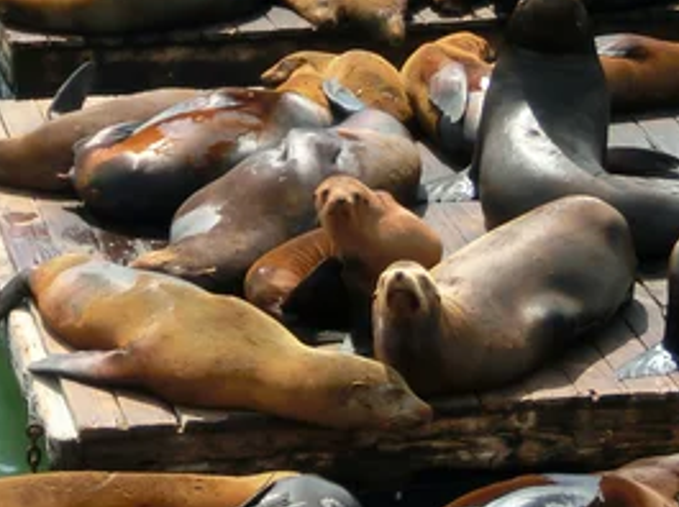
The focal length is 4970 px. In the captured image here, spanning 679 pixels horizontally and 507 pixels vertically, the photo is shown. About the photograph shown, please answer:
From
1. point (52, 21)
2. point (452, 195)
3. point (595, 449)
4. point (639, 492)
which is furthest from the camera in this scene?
point (52, 21)

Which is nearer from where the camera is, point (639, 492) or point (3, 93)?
point (639, 492)

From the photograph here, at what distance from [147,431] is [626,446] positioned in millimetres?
1072

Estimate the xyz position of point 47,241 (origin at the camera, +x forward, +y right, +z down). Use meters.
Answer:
(11.69, -0.69, -0.03)

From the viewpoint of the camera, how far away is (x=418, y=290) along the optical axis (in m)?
9.82

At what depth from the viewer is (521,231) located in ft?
35.0

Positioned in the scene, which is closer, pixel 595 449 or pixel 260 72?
pixel 595 449

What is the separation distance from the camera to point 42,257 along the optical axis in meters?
11.5

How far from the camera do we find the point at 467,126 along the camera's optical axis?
12.7 m

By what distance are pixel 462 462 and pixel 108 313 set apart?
84cm

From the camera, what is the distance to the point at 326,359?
9922 millimetres

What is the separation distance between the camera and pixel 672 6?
50.5 feet

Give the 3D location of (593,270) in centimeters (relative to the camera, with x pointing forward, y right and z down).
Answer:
(1052, 54, 4)

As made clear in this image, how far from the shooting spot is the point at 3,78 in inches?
616

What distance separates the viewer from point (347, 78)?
13174mm

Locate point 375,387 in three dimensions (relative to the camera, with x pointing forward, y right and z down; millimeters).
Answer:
(9824, 71, 265)

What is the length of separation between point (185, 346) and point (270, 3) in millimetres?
5547

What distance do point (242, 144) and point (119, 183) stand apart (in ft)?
1.01

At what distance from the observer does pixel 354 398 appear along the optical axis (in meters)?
9.83

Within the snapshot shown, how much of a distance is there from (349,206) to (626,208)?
3.29ft

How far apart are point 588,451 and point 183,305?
885 millimetres

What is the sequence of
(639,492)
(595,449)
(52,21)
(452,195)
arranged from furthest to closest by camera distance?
1. (52,21)
2. (452,195)
3. (595,449)
4. (639,492)

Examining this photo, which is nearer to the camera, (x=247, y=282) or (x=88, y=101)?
(x=247, y=282)
